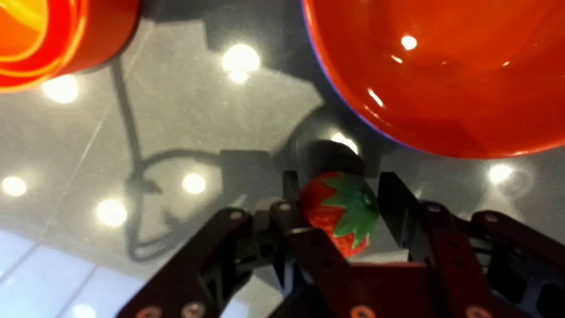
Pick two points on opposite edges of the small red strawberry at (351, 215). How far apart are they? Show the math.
Real span ≈ 4.0 cm
Edges: (314, 178), (372, 237)
Apparent span = √((372 - 314)² + (237 - 178)²) = 83 px
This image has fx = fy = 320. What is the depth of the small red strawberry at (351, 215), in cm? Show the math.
Depth = focal length · real span / apparent span = 320 · 4.0 / 83 = 15.4 cm
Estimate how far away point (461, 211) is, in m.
0.20
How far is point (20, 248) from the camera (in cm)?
22.6
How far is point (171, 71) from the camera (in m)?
0.17
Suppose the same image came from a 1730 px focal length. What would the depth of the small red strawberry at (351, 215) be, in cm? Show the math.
Depth = focal length · real span / apparent span = 1730 · 4.0 / 83 = 83.4 cm
